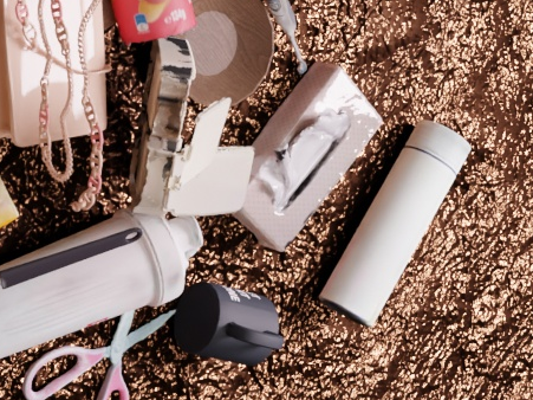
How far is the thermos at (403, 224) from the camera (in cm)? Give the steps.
Opposite edges: (449, 128), (345, 313)
Physical size across the view ≈ 23.1 cm
Apparent size = √((449 − 345)² + (313 − 128)²) = 212 px
Focal length ≈ 1080 px
Distance = focal length × physical size ÷ apparent size = 1080 × 23.1 ÷ 212 = 117.7 cm
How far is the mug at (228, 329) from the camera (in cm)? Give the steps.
Opposite edges: (172, 320), (284, 339)
Physical size across the view ≈ 11.1 cm
Apparent size = √((284 − 172)² + (339 − 320)²) = 114 px
Distance = focal length × physical size ÷ apparent size = 1080 × 11.1 ÷ 114 = 105.2 cm
